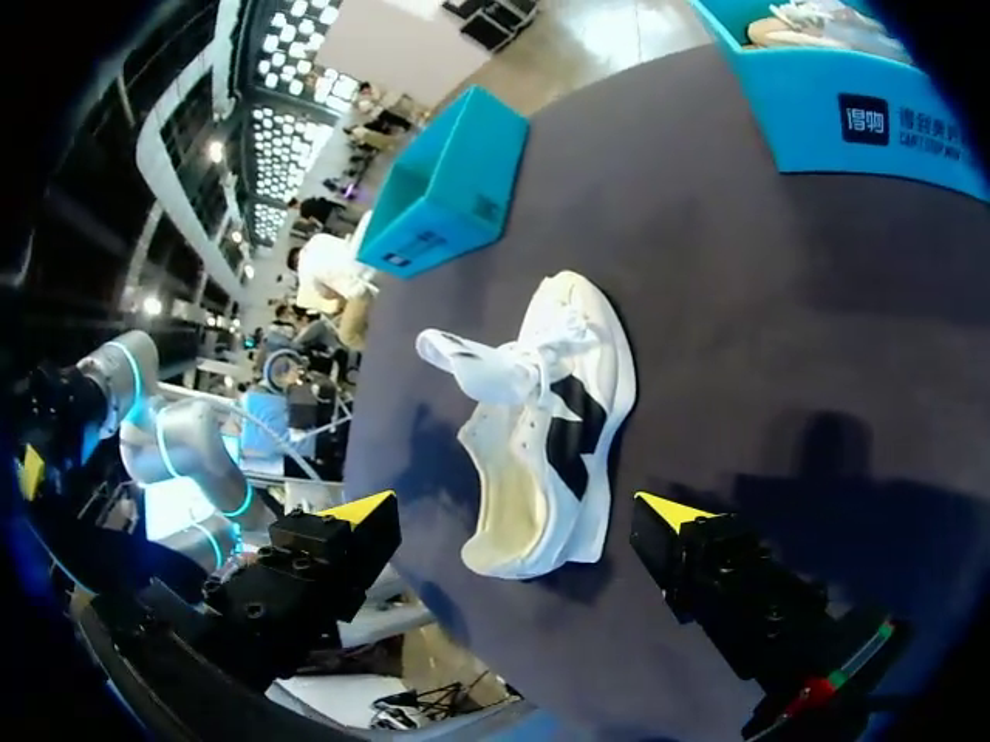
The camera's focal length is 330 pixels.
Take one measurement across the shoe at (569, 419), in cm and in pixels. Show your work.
True span ~ 15.1 cm
Endpoints: (461, 443), (632, 406)
Span in the image = sqrt((632 - 461)**2 + (443 - 406)**2) = 175 px
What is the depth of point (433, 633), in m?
1.650
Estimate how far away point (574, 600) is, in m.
0.278
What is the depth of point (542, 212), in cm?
42.1
